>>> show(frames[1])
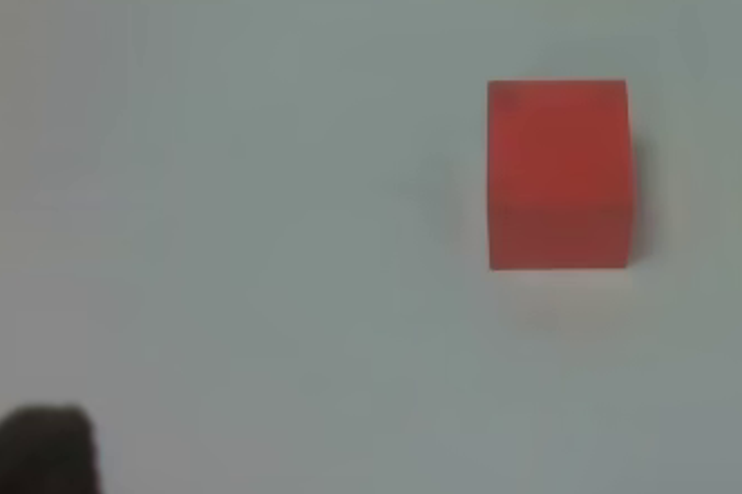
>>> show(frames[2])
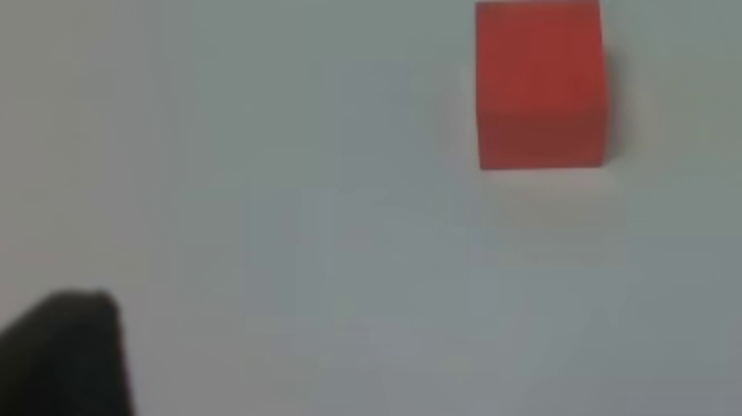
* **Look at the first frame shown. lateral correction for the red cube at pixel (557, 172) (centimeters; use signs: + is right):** +1.4
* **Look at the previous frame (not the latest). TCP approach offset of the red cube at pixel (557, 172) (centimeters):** 23.2
